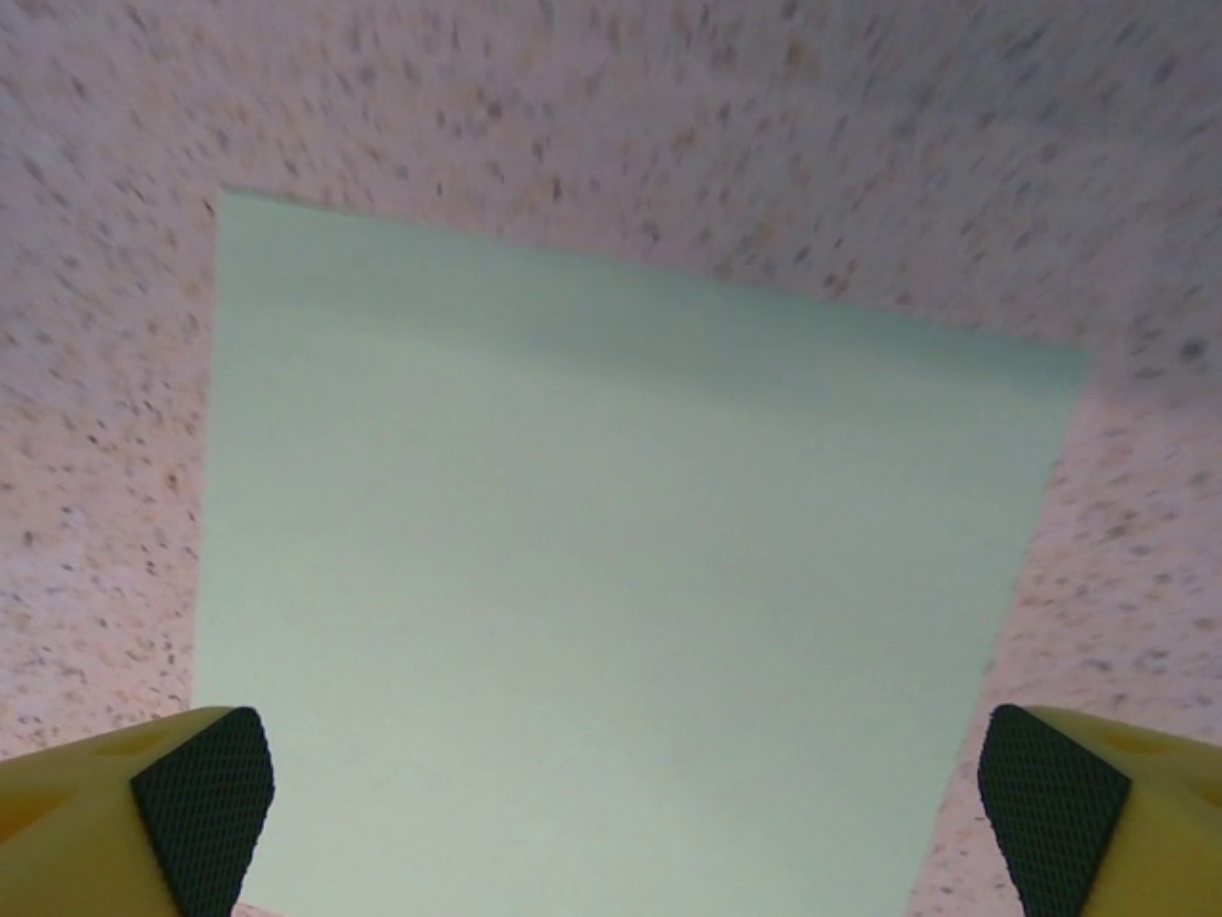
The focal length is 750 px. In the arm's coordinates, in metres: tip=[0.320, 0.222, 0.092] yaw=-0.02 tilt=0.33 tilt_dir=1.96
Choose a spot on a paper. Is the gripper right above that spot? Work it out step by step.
Paper: pixel (613, 568)
Going straight down, the gripper lands at: (669, 562)
Error right in the image ≈ -0.013 m
Error up in the image ≈ -0.001 m
Image right, in the arm's axes = (cos(yaw), sin(yaw)) = (cos(-0.02), sin(-0.02)) = (1.000, -0.020)
Image up, in the arm's axes = (-sin(yaw), cos(yaw)) = (0.020, 1.000)
Move = error right × image right + error up × image up = -0.013 × (1.000, -0.020) + (-0.001) × (0.020, 1.000) = (-0.013, -0.001) m
New position = tip + move = (0.320, 0.222) + (-0.013, -0.001) = (0.307, 0.221) m
Length of the move = √((-0.013)² + (-0.001)²) = 0.013 m
Lined up (within 0.02 m)? 0.013 < 0.02, so yes
